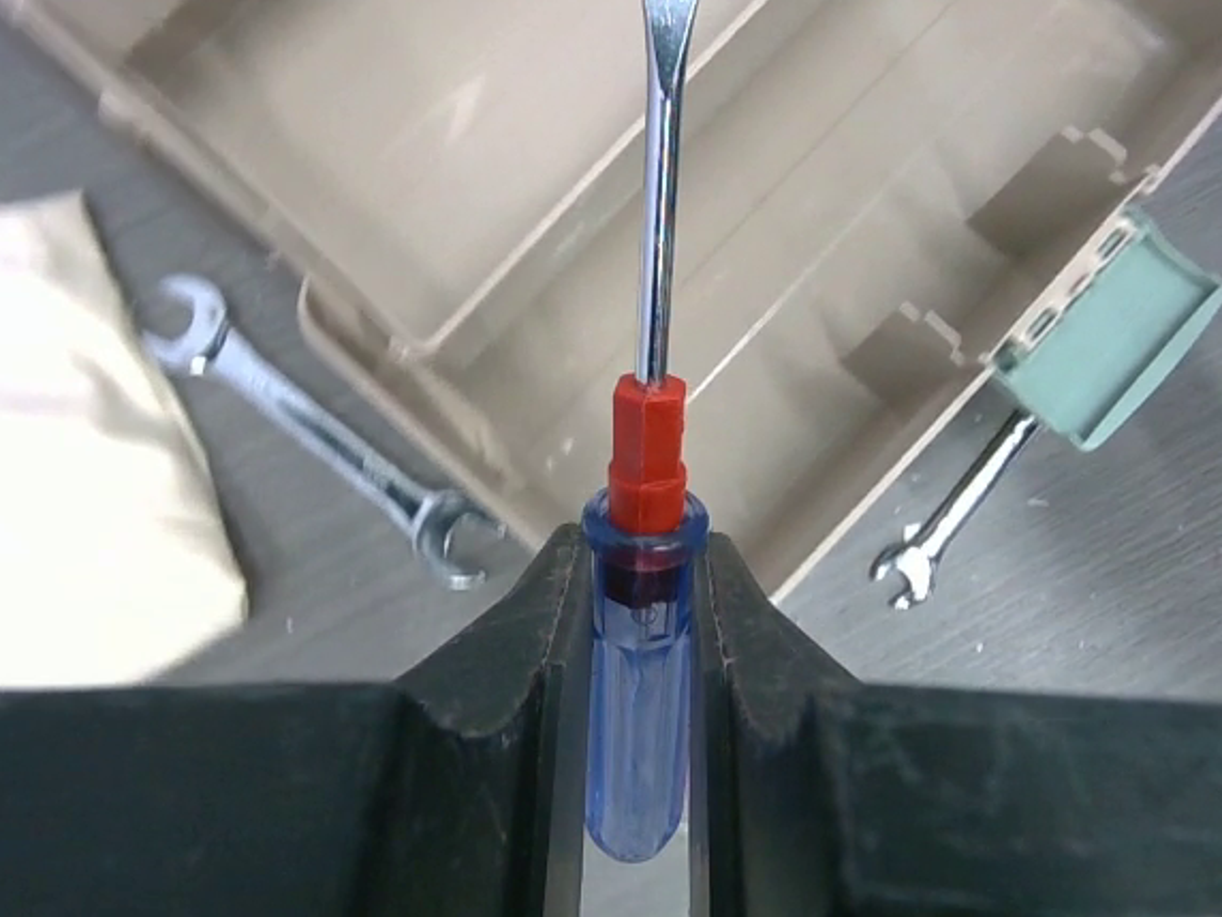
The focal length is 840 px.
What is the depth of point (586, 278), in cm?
42.5
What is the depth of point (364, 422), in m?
0.422
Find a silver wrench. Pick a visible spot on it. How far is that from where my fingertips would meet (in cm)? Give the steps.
Where the fingertips would meet: pixel (633, 545), depth: about 14.9 cm
Silver wrench: pixel (210, 349), depth: about 42.3 cm
Ahead = object depth - fingertip depth = 42.3 - 14.9 = 27.4 cm
Right of the fingertips: about -21.9 cm
Down from the fingertips: about -6.8 cm
Straight-line distance = sqrt(ahead^2 + right^2 + down^2) = sqrt(27.4^2 + (-21.9)^2 + (-6.8)^2) = 35.7 cm
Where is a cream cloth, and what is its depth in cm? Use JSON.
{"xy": [101, 576], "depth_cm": 37.6}
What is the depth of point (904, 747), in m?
0.034
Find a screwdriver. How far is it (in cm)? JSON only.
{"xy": [641, 526], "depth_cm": 12.6}
